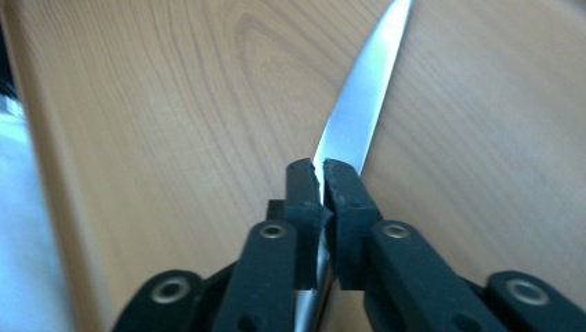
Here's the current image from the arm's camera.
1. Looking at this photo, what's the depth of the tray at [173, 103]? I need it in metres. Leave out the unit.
0.168
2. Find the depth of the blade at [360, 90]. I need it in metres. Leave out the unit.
0.126
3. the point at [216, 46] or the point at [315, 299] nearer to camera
point at [315, 299]
